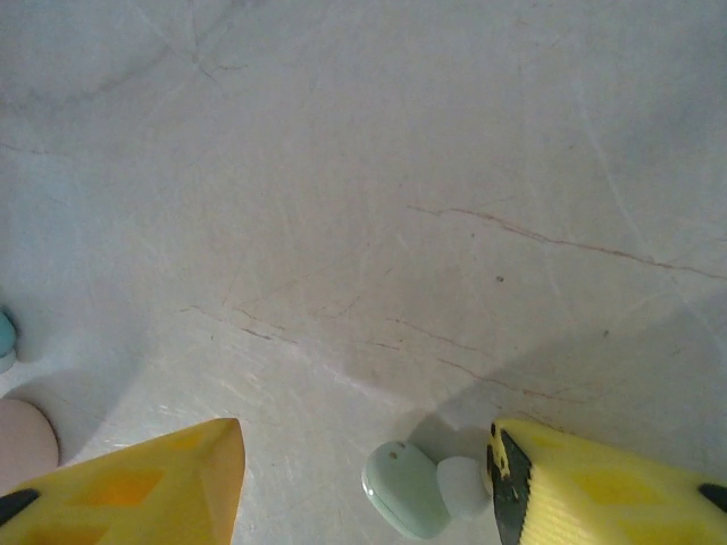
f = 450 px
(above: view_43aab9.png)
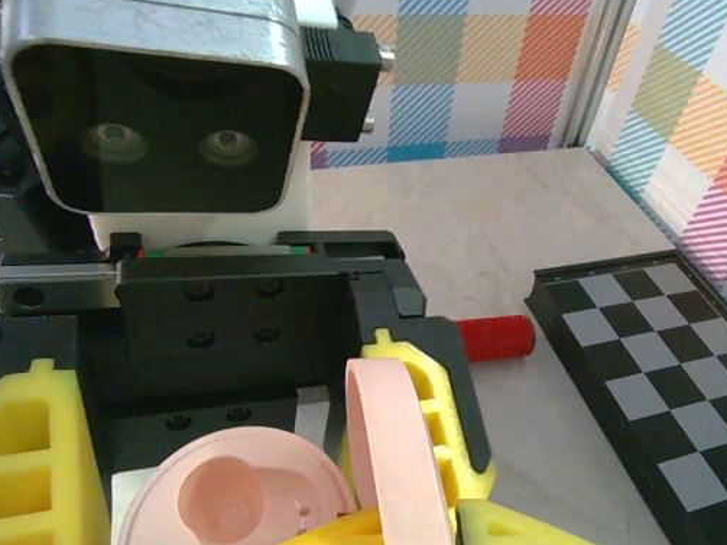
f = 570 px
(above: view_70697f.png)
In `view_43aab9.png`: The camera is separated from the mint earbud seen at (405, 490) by 3.7 inches.
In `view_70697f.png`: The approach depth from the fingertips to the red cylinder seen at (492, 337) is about 15.0 inches.
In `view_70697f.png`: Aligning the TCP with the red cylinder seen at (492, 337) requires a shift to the right.
